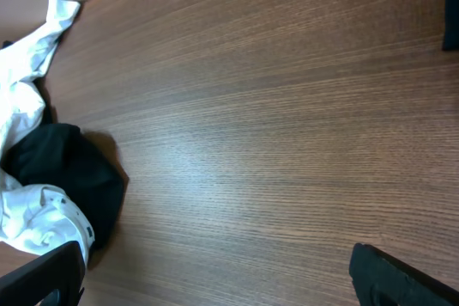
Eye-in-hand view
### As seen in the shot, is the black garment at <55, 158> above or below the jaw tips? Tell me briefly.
In the shot, the black garment at <55, 158> is above the jaw tips.

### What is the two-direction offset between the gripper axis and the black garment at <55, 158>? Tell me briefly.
It's 23.1 centimetres left and 9.2 centimetres down.

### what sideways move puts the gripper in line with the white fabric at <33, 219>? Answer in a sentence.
Relative to the jaws, the side-to-side position of the white fabric is 24.5 centimetres left.

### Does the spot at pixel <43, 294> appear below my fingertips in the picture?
Yes.

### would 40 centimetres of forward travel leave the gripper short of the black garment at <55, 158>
no

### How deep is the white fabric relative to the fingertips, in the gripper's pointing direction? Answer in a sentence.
Only counting the approach direction, the white fabric is forward of the fingertip plane by 21.4 centimetres.

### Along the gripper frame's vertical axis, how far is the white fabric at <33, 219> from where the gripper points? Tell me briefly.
Shift 15.3 centimetres down.

